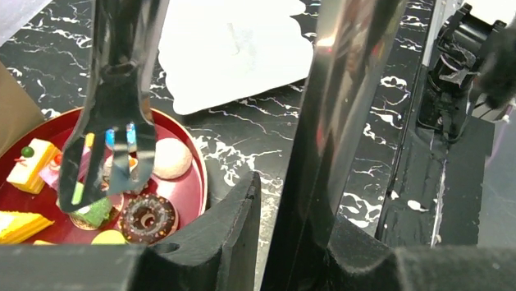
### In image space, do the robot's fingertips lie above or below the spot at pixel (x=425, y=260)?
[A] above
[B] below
A

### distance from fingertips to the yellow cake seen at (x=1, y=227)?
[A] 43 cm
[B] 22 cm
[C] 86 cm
A

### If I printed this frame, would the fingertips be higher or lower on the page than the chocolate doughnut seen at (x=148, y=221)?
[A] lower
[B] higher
B

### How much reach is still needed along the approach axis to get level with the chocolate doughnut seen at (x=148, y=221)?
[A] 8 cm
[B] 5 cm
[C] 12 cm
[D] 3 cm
C

